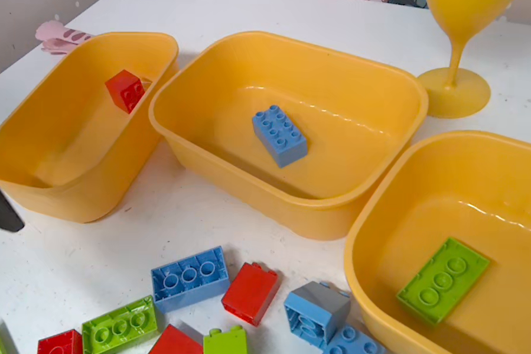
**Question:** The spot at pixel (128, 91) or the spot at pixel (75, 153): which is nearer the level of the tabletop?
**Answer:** The spot at pixel (75, 153) is lower.

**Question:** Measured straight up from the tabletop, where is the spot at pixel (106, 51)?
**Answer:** Its height is 0.050 m.

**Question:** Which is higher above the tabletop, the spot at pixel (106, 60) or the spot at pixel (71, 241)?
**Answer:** It's the spot at pixel (106, 60).

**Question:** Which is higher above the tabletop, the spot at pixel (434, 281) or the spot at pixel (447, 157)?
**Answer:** The spot at pixel (447, 157) is higher.

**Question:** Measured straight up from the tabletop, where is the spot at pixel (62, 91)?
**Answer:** It's 0.044 m up.

